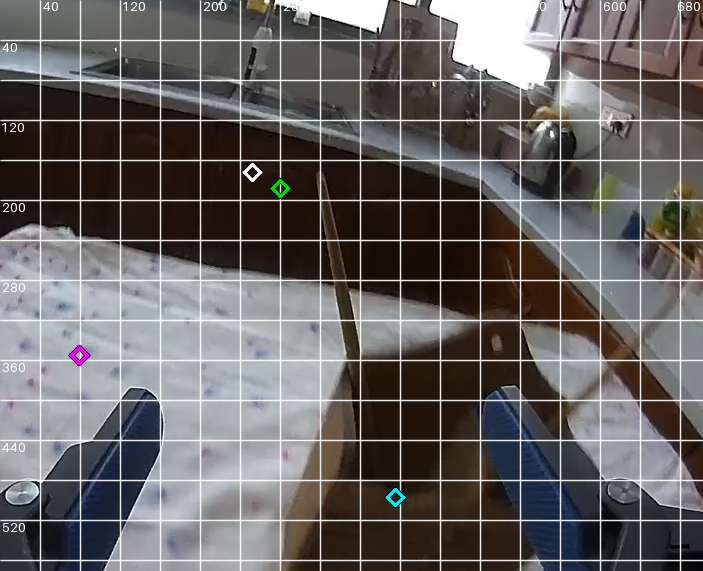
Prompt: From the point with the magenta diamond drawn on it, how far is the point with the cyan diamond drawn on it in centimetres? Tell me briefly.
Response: Approximately 28.8 centimetres.

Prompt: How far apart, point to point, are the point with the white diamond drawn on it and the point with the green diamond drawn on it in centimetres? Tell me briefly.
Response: Roughly 8.6 centimetres in a straight line.

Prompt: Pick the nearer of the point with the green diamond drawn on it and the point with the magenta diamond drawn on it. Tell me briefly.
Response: The point with the magenta diamond drawn on it is in front.

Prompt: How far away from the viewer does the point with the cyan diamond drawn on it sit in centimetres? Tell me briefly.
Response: I'd estimate 20.8 centimetres.

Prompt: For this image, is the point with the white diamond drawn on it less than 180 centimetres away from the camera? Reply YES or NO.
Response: YES.

